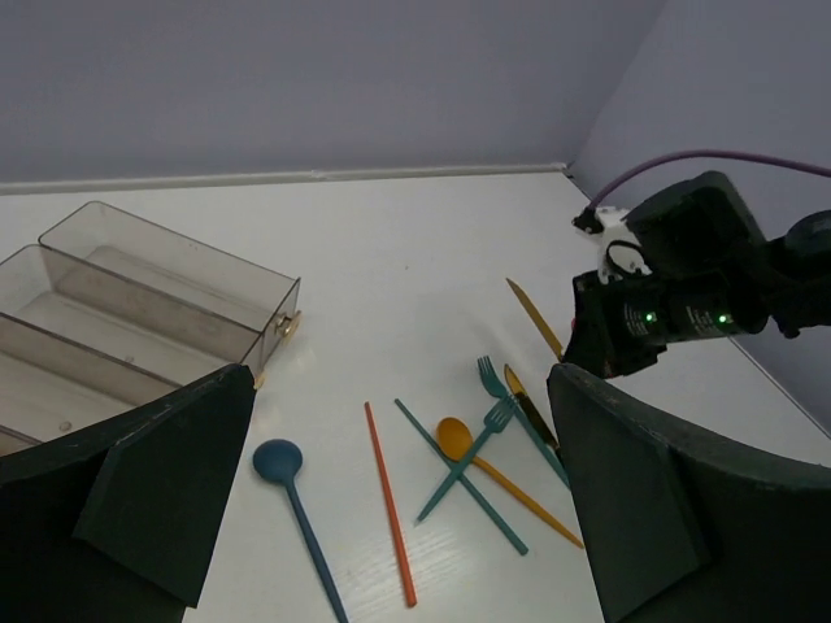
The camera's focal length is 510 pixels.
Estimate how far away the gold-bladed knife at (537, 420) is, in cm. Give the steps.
Physical span ~ 11.1 cm
Opposite edges: (504, 367), (557, 452)
Span in pixels = sqrt((557 - 504)**2 + (452 - 367)**2) = 100 px
Distance from the camera = focal length * physical span / span in pixels = 510 * 11.1 / 100 = 56.6 cm
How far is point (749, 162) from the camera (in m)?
0.760
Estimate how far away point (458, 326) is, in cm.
62.2
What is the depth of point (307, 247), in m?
0.639
